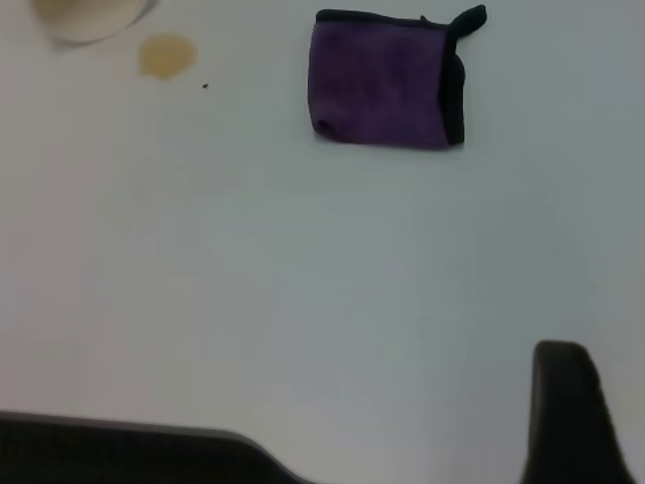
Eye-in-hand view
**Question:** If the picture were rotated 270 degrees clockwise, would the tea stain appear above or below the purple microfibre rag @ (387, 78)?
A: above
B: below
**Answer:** B

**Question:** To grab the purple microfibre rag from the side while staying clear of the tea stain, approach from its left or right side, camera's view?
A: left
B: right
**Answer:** B

